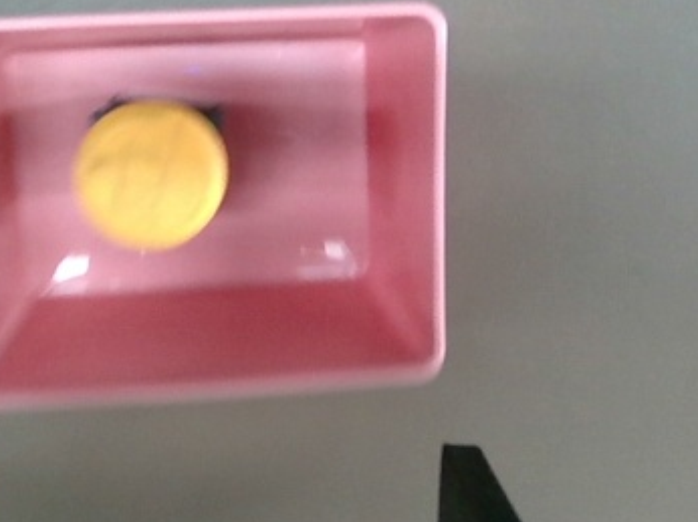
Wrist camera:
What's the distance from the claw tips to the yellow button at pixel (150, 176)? About 77 millimetres from the yellow button at pixel (150, 176).
